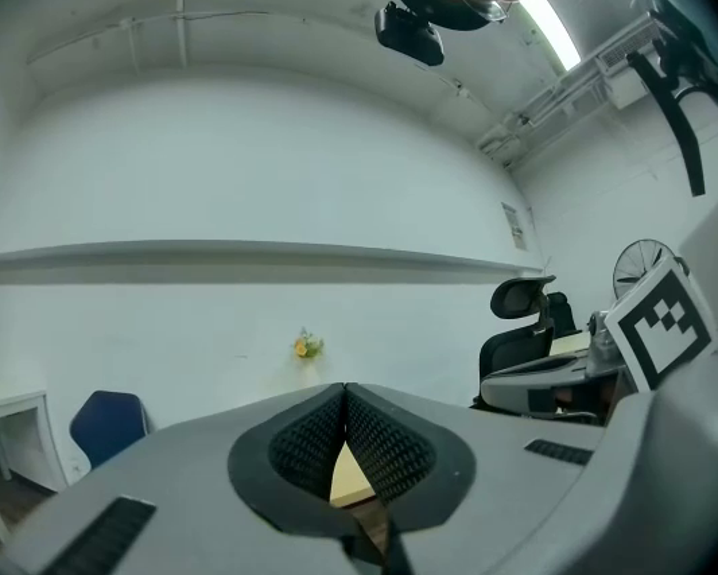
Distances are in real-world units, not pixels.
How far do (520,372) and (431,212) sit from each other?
143.8 centimetres

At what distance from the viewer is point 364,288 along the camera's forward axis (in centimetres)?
122.0

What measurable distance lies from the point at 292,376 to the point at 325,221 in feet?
2.656

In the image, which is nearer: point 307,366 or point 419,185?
point 307,366

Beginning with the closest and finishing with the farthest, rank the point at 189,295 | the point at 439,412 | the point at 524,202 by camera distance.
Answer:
the point at 439,412 < the point at 189,295 < the point at 524,202

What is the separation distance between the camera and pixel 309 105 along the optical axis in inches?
46.63

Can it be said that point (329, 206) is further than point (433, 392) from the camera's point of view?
No

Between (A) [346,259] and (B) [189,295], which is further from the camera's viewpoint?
(A) [346,259]

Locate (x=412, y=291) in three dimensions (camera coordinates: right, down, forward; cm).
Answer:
(37.0, 2.8, 137.8)

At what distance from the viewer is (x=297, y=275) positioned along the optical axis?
3.483 ft

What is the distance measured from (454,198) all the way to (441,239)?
53.9cm

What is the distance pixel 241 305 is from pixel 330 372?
576 mm

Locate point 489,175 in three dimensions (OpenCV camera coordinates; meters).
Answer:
(1.670, -1.401, 2.167)

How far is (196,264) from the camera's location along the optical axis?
840 millimetres

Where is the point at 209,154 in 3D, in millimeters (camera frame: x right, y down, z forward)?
(-793, -727, 810)

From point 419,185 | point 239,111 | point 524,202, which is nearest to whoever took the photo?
point 239,111

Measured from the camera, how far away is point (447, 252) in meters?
1.374

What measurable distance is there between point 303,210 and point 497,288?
3.080ft

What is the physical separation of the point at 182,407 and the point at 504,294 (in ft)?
4.852

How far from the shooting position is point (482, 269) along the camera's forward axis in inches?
71.97

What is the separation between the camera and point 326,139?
1159mm

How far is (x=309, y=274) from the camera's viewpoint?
1091 millimetres

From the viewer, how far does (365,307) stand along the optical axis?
47.03 inches
